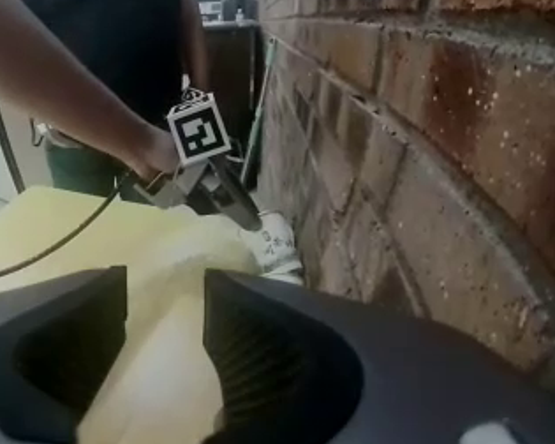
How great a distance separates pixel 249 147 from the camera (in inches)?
42.26

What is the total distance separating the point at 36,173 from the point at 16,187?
0.546 feet

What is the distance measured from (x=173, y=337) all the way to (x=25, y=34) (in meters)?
0.387

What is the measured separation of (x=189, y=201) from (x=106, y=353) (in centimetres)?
26.6

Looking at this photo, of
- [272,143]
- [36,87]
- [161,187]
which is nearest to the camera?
[36,87]

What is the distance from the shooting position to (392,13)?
144mm

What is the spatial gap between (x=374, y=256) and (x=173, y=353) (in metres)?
0.255

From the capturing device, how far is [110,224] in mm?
439

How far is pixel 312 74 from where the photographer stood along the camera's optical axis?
14.25 inches

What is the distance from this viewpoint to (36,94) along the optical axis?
162 mm

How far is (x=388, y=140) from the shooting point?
0.179 m

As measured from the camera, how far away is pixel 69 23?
0.335 meters

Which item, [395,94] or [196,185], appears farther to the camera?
[196,185]

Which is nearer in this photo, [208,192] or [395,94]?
[395,94]

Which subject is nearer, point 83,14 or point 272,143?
point 83,14

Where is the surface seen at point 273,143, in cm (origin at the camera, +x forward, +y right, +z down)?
(92.1, -0.3, -26.4)

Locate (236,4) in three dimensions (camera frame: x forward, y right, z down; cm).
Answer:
(223.7, -24.4, -224.9)

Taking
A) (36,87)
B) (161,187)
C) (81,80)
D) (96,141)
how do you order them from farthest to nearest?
(161,187), (96,141), (81,80), (36,87)

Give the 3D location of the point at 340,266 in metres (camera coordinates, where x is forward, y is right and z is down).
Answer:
(0.264, 0.057, 0.041)

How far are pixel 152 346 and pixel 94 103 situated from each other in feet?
1.002

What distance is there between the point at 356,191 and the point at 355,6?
154 millimetres

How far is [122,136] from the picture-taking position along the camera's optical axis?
268 millimetres

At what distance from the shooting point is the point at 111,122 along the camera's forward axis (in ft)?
0.815
